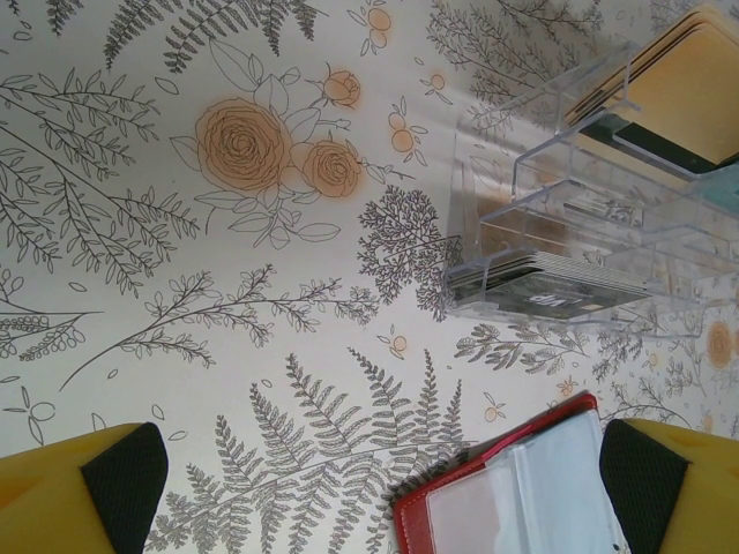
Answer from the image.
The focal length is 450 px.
Prompt: Checking: how far is the point at <139, 399> from my camera right now?
1. 6.6 inches
2. 10.1 inches
3. 15.4 inches
Response: 1

Prompt: Checking: how far is the point at <431, 255> from my camera right now?
1. 9.2 inches
2. 18.4 inches
Response: 1

Prompt: Checking: how far is the point at <31, 156> from my camera right now?
1. 3.0 inches
2. 6.1 inches
Response: 2

Prompt: Checking: how far is the point at <156, 332> from my camera right now?
1. 6.8 inches
2. 13.8 inches
Response: 1

Prompt: Checking: how far is the point at <34, 356> from my camera right now?
1. 6.0 inches
2. 10.6 inches
Response: 1

